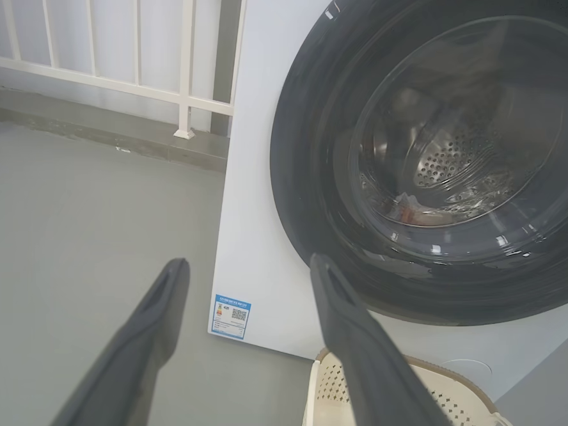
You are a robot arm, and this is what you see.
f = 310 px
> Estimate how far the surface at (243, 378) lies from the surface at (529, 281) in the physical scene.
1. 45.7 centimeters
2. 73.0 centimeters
1.
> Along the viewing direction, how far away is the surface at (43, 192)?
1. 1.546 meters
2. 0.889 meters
2.
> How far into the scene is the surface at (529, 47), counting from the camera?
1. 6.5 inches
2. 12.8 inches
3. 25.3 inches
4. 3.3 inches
2.
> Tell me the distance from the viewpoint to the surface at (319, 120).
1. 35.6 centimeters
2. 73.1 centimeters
1.
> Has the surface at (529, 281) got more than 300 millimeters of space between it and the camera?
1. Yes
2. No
1.
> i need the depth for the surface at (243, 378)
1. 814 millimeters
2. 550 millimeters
2.
